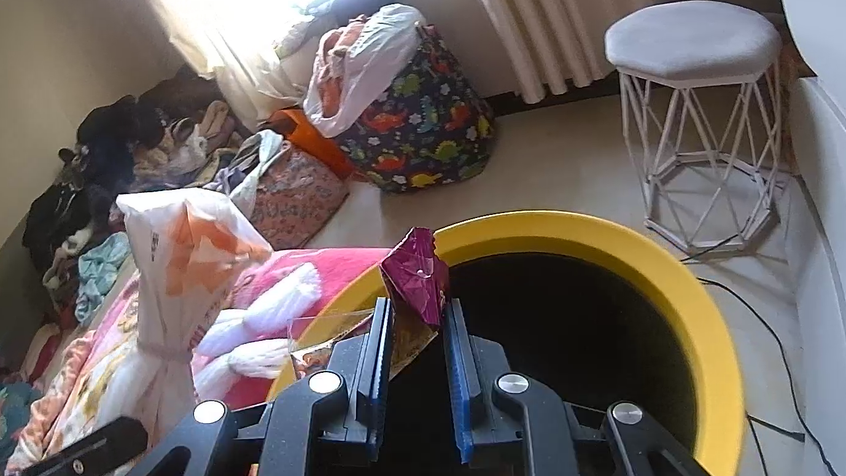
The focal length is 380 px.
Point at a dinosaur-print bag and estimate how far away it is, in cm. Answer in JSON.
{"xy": [428, 131], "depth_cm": 115.1}
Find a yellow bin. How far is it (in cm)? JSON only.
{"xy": [627, 258], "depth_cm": 18.4}
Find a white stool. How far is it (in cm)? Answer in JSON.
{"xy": [691, 45], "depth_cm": 43.2}
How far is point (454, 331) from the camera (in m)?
0.101
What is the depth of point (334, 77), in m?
1.113
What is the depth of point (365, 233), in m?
1.372
